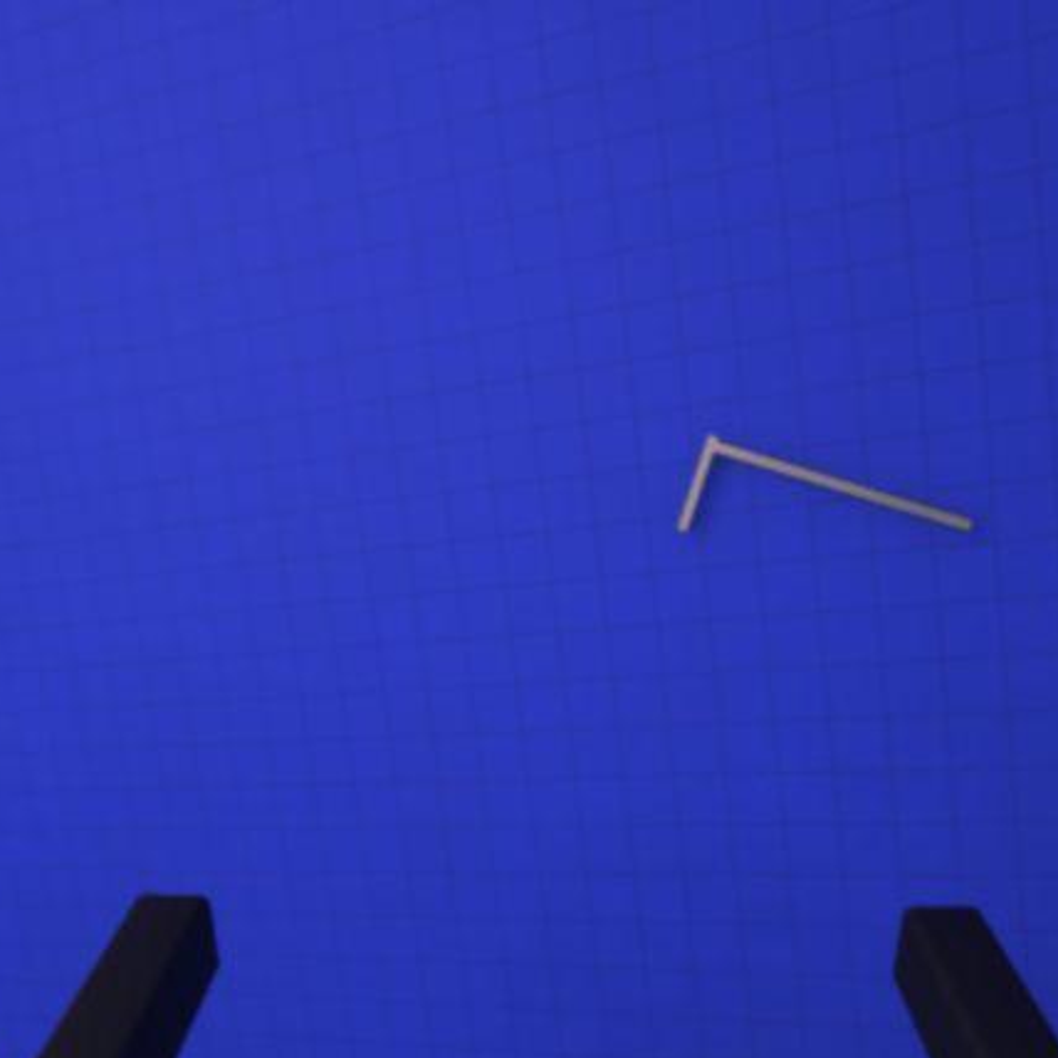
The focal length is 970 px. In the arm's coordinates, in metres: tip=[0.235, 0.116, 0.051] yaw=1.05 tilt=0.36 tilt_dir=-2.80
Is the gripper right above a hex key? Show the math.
Hex key: at (809, 478)
Spot straight below the gripper: (647, 779)
Gap right in the picture ≈ 0.030 m
Gap up in the picture ≈ 0.063 m
Picture right, in the arm's axes = (cos(yaw), sin(yaw)) = (cos(1.05), sin(1.05)) = (0.498, 0.867)
Picture up, in the arm's axes = (-sin(yaw), cos(yaw)) = (-0.867, 0.498)
Move = gap right · picture right + gap up · picture up = 0.030 · (0.498, 0.867) + 0.063 · (-0.867, 0.498) = (-0.040, 0.057) m
Goal = tip + move = (0.235, 0.116) + (-0.040, 0.057) = (0.195, 0.173) m
Length of the move = √((-0.040)² + 0.057²) = 0.070 m
Lined up (within 0.02 m)? 0.070 ≥ 0.02, so no
